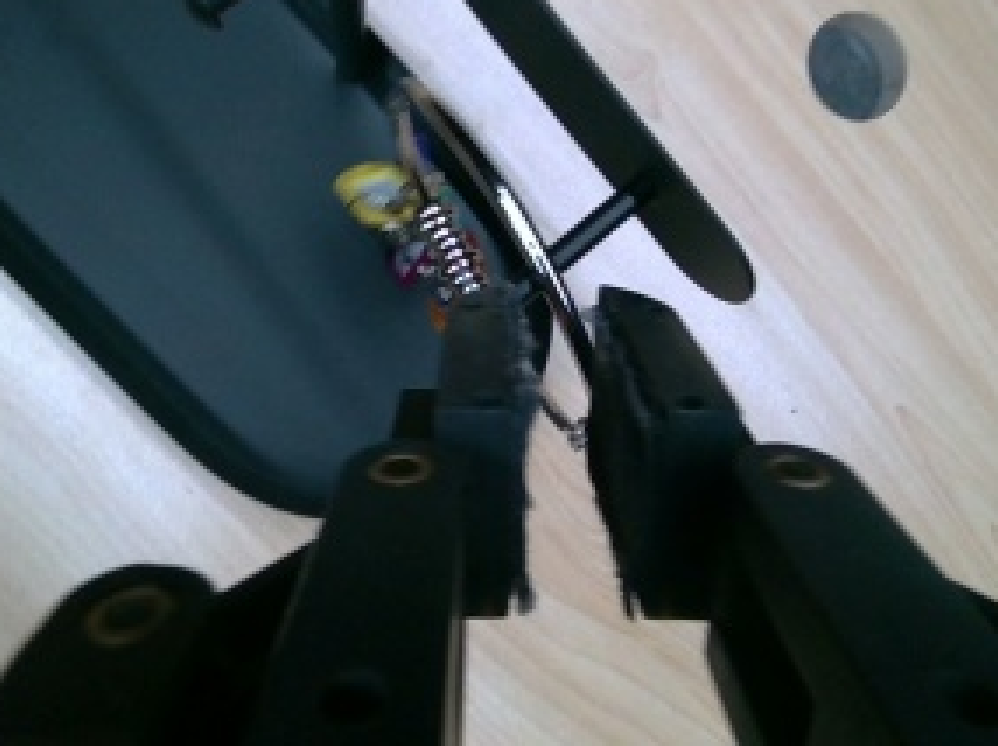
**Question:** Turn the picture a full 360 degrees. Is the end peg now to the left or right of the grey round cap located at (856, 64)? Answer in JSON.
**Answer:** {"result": "left"}

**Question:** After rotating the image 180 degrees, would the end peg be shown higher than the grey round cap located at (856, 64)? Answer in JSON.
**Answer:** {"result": "yes"}

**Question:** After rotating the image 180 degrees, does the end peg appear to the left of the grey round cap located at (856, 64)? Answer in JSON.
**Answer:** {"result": "no"}

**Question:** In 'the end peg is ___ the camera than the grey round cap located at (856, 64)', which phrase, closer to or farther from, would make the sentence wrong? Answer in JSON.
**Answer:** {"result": "farther from"}

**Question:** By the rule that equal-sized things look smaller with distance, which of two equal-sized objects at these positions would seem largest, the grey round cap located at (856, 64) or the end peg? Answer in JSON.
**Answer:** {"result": "the end peg"}

